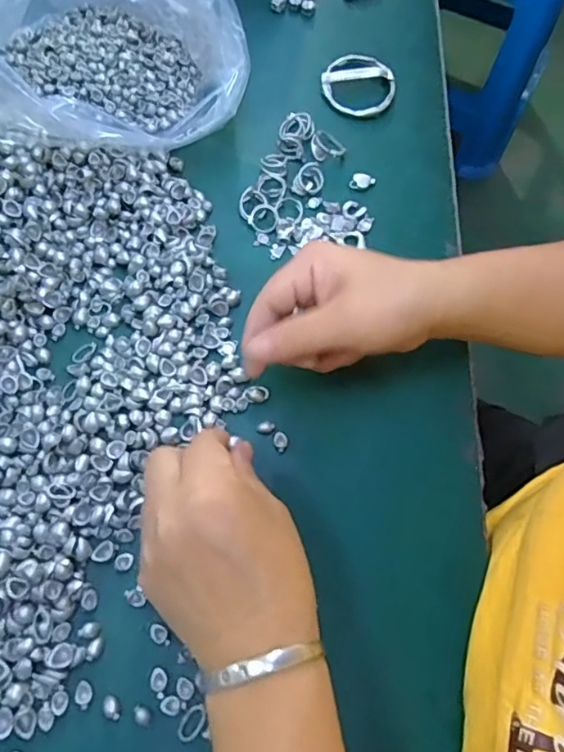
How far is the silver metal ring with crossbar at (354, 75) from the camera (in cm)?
46.7
